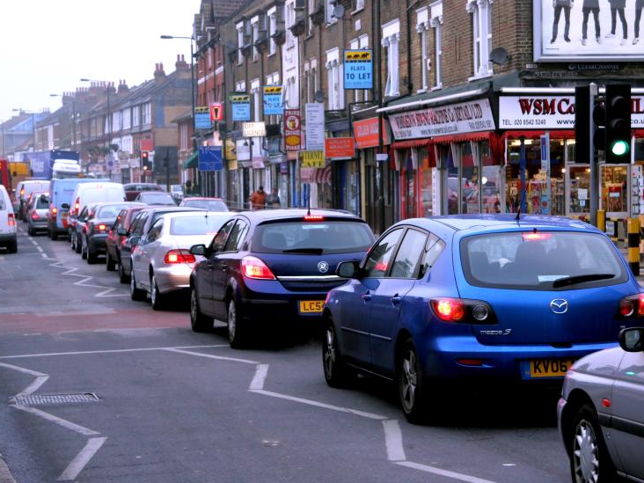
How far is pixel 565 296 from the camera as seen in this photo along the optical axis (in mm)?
9096

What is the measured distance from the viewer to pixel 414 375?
940cm

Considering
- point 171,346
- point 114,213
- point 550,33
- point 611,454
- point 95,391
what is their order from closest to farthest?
point 611,454, point 95,391, point 171,346, point 550,33, point 114,213

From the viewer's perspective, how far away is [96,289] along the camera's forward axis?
24.5 m

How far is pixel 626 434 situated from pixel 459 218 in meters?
3.97

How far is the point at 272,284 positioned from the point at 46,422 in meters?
4.49

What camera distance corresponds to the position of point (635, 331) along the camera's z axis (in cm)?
614

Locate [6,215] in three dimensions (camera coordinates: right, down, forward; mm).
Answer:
(-9186, -744, 35898)

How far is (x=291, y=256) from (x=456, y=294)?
531 centimetres

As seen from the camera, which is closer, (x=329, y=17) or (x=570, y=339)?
(x=570, y=339)

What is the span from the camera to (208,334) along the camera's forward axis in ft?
54.1

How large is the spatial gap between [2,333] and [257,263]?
483cm

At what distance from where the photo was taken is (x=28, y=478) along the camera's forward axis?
8011 millimetres

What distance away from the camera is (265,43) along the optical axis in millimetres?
61192

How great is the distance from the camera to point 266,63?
62.0m

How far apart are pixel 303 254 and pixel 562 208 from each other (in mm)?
16186

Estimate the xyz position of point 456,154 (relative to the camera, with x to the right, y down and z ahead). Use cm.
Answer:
(367, -238, 3348)

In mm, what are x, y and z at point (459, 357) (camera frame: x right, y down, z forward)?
(1006, 849, 8952)

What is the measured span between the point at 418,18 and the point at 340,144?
673 centimetres

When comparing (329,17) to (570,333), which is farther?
(329,17)

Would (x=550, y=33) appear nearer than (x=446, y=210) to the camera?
Yes

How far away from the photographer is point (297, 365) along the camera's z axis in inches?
524

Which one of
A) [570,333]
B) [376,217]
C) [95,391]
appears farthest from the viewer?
[376,217]
